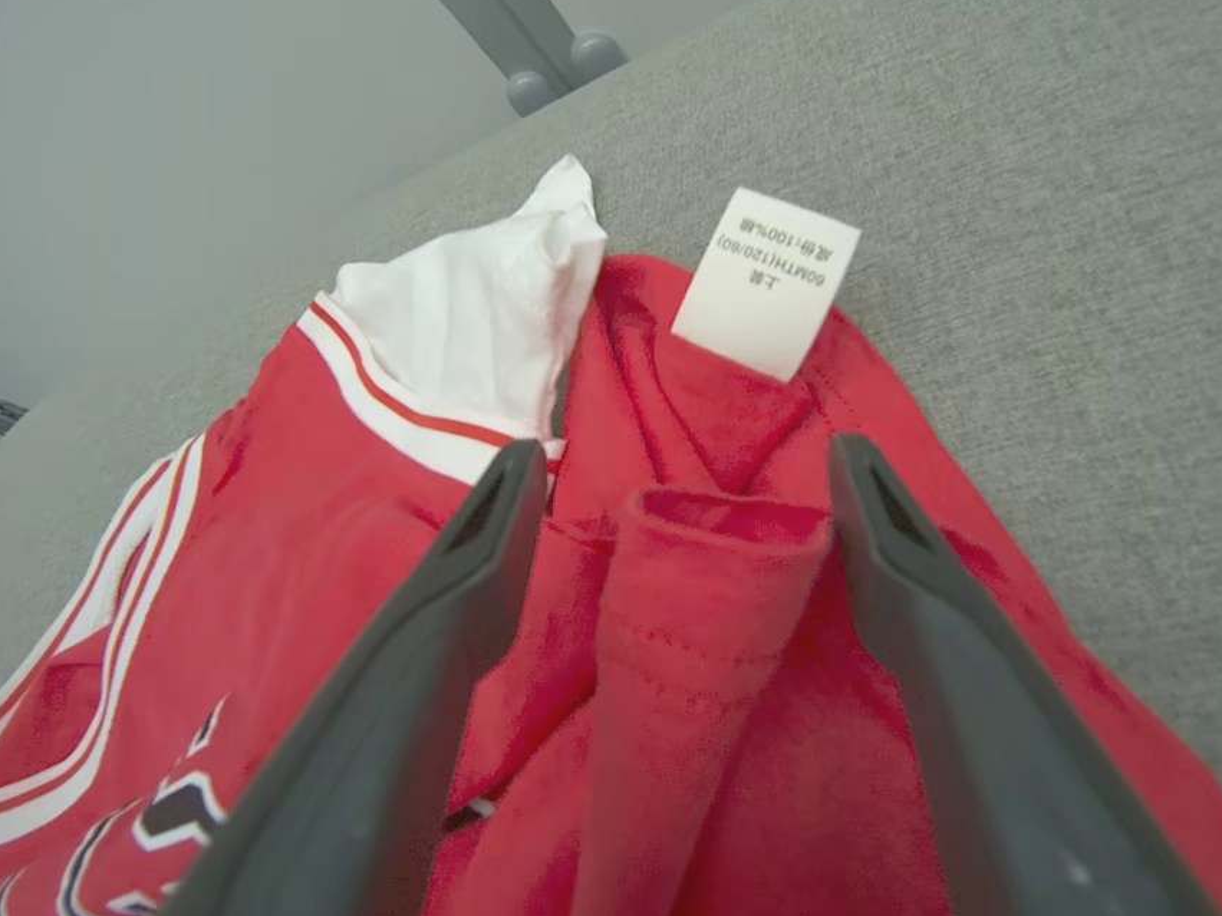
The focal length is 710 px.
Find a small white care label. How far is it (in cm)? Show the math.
Pixel: (780, 251)
Endpoints: (732, 359), (798, 207)
Apparent span = sqrt((798 - 732)^2 + (359 - 207)^2) = 166 px
Physical span: about 3.2 cm
Distance = focal length * physical span / apparent span = 710 * 3.2 / 166 = 13.7 cm
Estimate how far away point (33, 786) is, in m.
0.220
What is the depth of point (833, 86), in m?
0.204
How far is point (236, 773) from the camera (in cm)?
12.8
